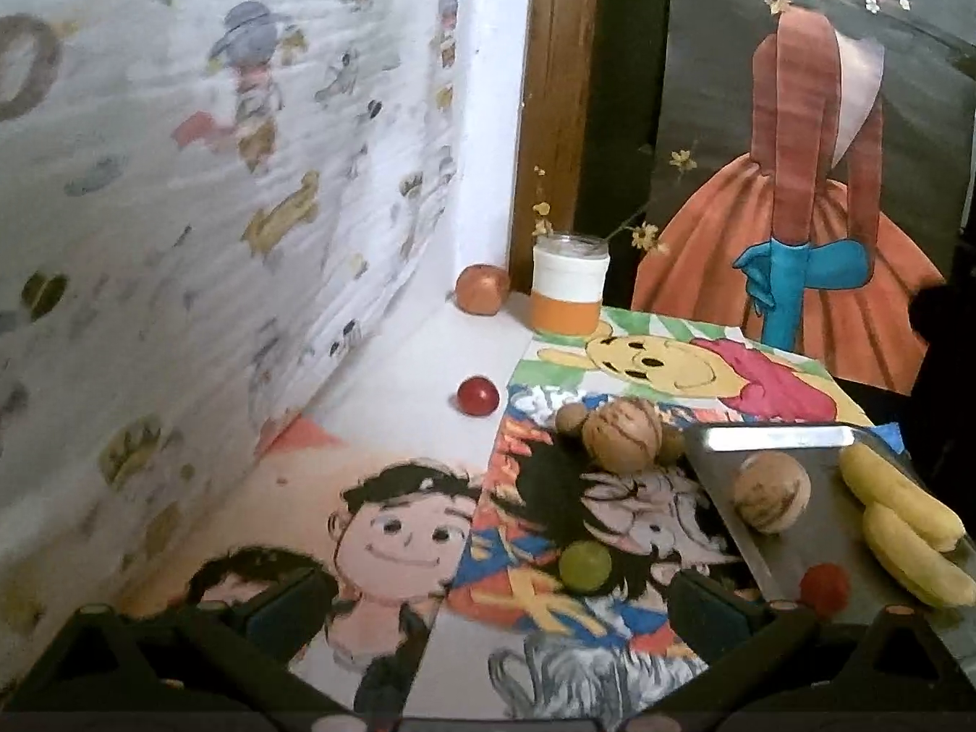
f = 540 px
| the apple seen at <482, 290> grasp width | 6 centimeters. |
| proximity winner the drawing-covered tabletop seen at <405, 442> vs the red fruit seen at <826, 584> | The red fruit. |
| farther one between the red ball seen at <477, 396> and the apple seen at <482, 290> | The apple. |
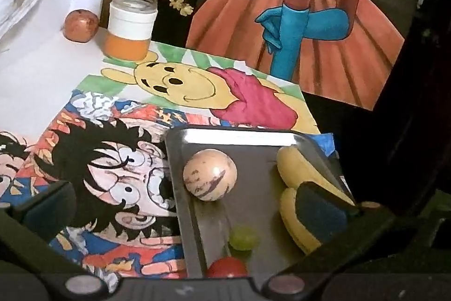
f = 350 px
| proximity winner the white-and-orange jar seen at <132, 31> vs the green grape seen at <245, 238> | The green grape. |
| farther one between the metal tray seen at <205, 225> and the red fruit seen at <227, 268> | The metal tray. |
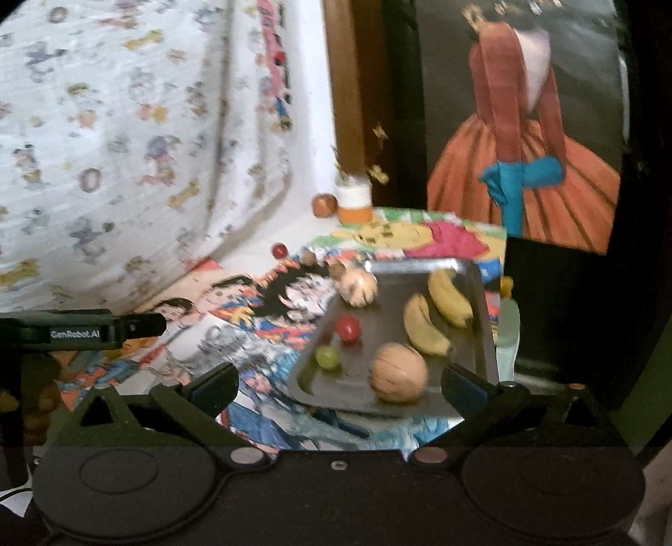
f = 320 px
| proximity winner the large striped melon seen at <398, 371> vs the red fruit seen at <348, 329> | The large striped melon. |
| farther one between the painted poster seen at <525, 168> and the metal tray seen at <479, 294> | The painted poster. |
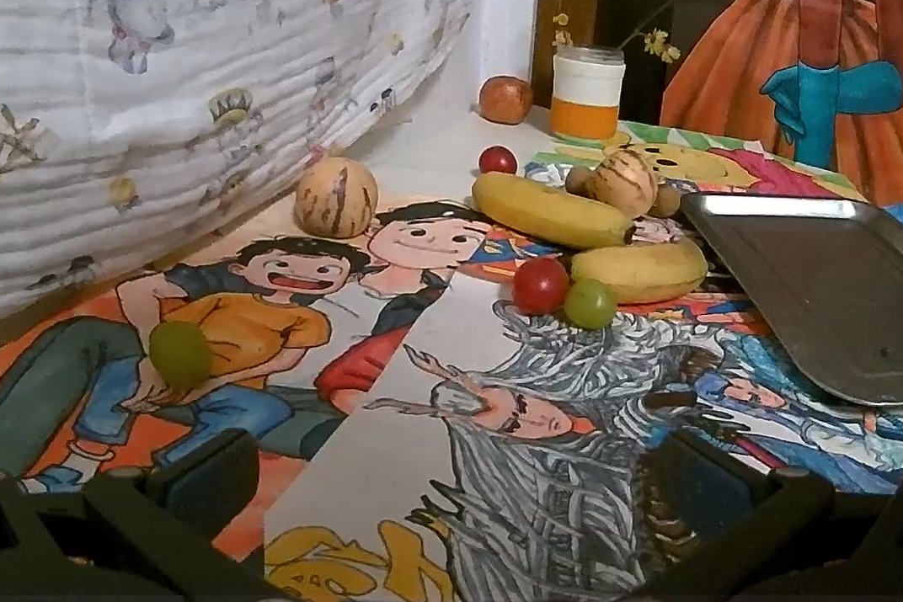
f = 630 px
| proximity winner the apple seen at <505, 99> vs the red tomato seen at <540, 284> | The red tomato. |
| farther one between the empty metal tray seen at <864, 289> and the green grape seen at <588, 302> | The empty metal tray. |
